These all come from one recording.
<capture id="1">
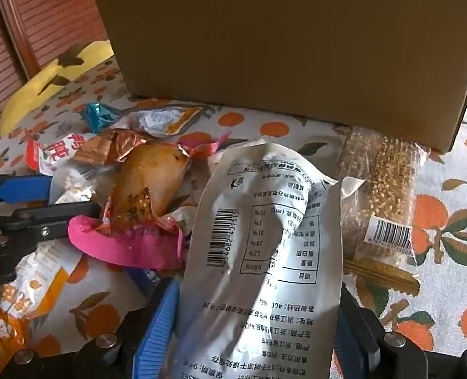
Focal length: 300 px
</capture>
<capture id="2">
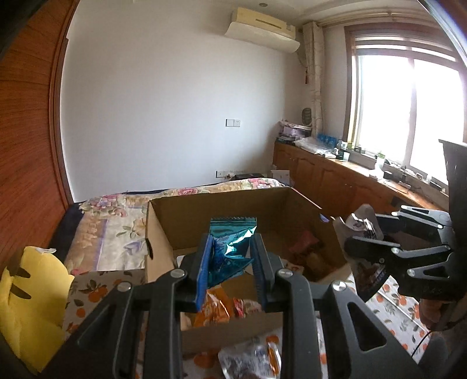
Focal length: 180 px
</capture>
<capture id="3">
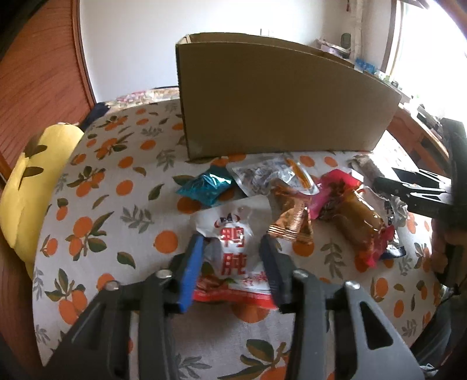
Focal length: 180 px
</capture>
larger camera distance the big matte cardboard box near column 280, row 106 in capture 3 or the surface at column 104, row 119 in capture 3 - The surface at column 104, row 119 in capture 3.
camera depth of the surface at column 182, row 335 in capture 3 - 9.1 centimetres.
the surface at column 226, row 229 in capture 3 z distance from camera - 12.1 centimetres.
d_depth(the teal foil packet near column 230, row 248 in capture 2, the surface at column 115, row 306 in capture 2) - 6.1 centimetres.
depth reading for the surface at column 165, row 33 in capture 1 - 21.2 centimetres.
